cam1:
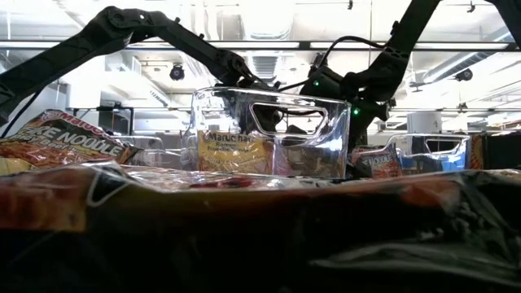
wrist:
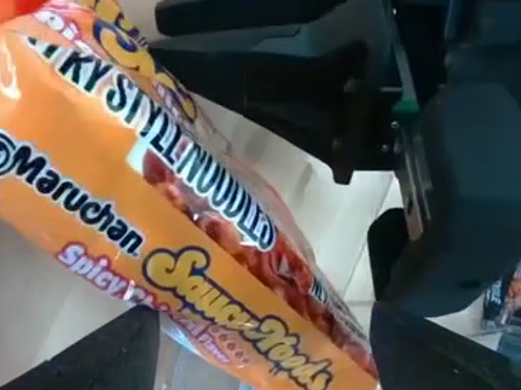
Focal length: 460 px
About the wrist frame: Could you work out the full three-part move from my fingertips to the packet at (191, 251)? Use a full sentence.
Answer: My fingers reach the packet at (191, 251) once I move 1.7 centimeters to the left, 1.8 centimeters up and 0.0 centimeters back.
